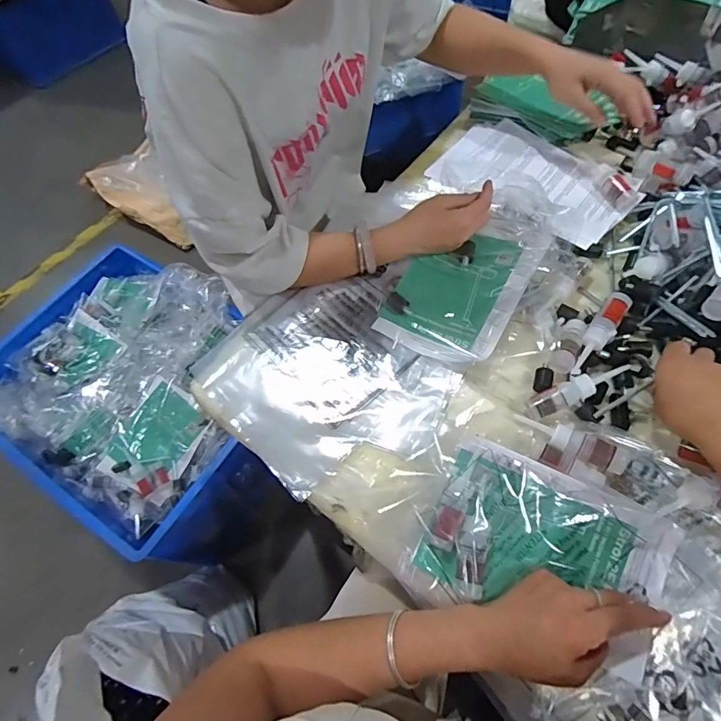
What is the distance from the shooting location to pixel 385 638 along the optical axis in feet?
1.30

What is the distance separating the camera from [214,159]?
436mm

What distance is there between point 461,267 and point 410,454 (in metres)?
0.25

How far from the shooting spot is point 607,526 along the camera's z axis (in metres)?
0.42

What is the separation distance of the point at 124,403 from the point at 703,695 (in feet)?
3.06

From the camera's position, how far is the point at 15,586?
1.22 m

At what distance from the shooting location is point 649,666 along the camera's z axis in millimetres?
379

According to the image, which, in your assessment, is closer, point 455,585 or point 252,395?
point 455,585

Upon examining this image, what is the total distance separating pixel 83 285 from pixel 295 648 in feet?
3.23

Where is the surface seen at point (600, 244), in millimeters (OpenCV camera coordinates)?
(309, -149, 574)

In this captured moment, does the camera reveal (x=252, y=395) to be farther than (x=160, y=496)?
No

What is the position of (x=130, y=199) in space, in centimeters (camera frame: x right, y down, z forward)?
(-81.4, -56.7, 157.6)

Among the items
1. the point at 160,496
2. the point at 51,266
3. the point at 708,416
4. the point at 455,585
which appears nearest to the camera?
the point at 708,416

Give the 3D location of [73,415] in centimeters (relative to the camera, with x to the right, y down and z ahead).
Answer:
(-55.2, 10.5, 85.8)

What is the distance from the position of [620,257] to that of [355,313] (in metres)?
0.35

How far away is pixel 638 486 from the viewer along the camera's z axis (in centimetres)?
44.6

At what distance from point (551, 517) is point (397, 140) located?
1440 millimetres

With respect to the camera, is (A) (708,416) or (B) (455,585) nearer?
(A) (708,416)

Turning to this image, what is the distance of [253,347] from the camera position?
0.56m

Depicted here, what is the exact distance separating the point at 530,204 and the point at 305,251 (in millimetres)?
292

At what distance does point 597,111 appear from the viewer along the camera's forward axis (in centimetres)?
57.5

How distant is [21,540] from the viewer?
1.33 meters

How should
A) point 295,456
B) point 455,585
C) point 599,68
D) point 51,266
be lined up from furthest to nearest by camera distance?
point 51,266, point 599,68, point 295,456, point 455,585
